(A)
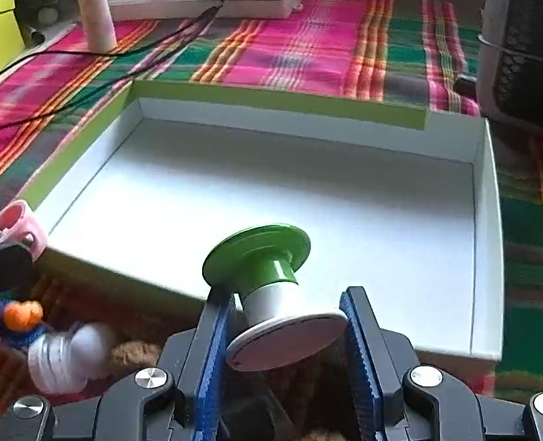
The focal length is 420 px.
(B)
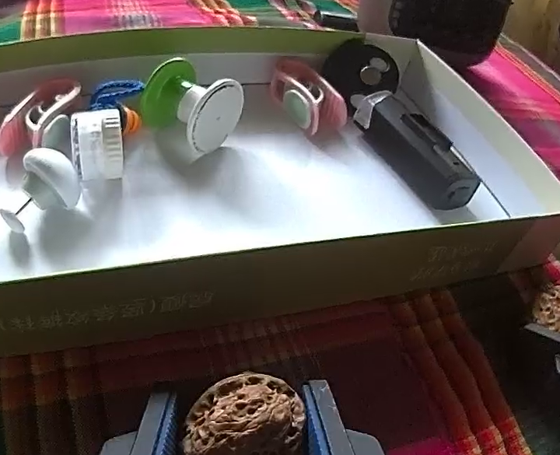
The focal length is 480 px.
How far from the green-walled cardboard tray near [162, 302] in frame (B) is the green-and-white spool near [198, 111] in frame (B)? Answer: 8.5 centimeters.
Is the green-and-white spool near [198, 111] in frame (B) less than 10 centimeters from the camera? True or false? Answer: False.
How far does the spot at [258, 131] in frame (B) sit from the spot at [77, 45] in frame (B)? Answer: 9.6 centimeters.
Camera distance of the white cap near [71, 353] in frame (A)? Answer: 15.5 centimeters.
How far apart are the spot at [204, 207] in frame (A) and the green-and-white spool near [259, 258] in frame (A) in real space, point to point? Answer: 12.6 centimeters.
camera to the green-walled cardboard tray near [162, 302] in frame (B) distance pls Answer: 12.5 centimeters.
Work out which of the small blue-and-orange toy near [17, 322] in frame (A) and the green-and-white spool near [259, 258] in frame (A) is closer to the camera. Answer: The green-and-white spool.
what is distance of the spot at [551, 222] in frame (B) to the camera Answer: 17.3 centimeters.
